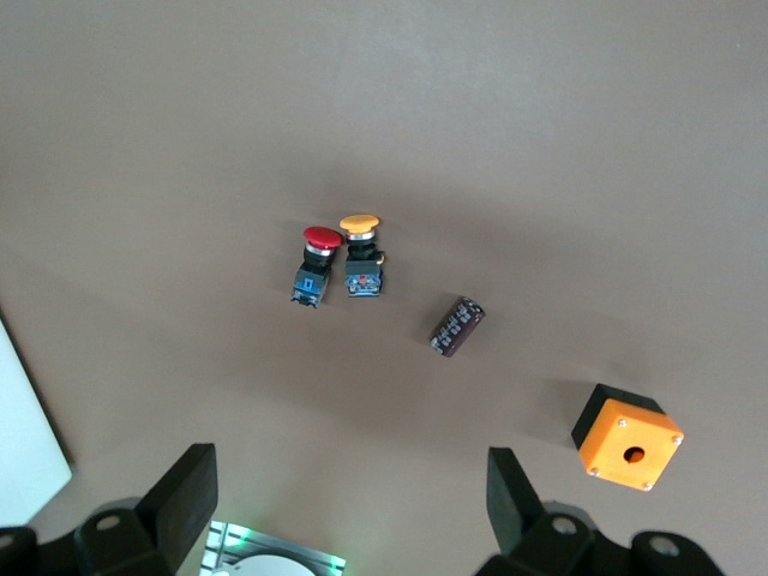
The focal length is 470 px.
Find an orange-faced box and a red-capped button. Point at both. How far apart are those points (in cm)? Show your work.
Orange-faced box: at (625, 437), depth ≈ 46.9 cm
Red-capped button: at (321, 237), depth ≈ 45.6 cm
Difference across the image ≈ 36.8 cm
Depth difference = 46.9 - 45.6 = 1.3 cm
Distance = √(difference across the image² + depth difference²) = √(36.8² + 1.3²) = 36.8 cm
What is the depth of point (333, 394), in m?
0.556
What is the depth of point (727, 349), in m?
0.492
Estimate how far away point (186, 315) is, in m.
0.537
